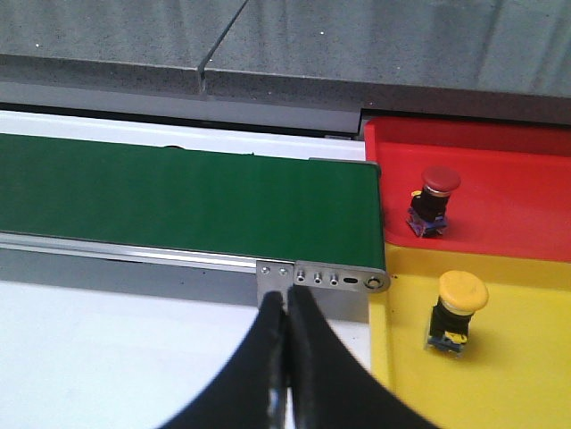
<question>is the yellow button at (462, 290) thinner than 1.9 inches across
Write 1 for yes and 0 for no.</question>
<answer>1</answer>
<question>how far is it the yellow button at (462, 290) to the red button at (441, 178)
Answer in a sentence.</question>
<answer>The direct distance between the yellow button at (462, 290) and the red button at (441, 178) works out to 5.5 inches.</answer>
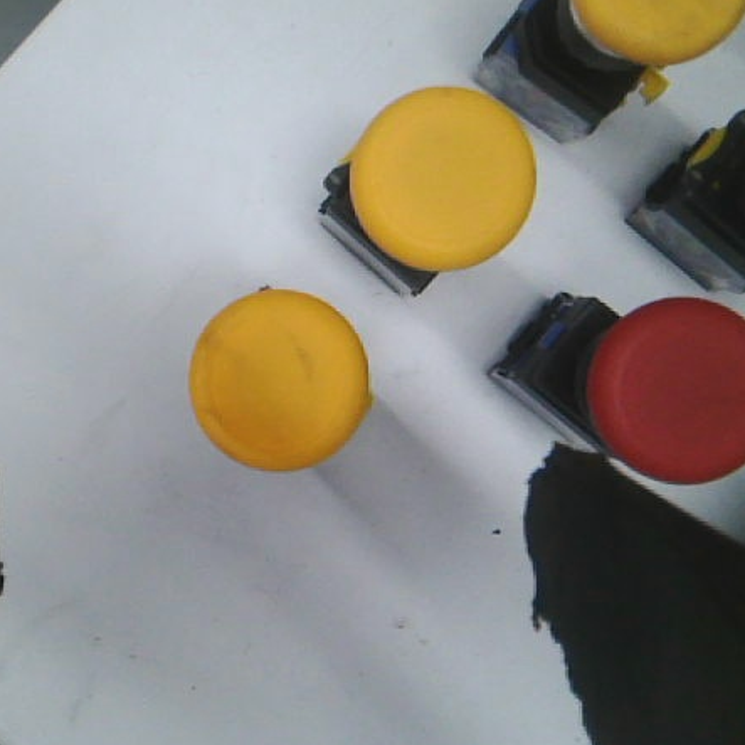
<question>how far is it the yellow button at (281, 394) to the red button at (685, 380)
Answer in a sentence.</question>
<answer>The direct distance between the yellow button at (281, 394) and the red button at (685, 380) works out to 3.2 inches.</answer>
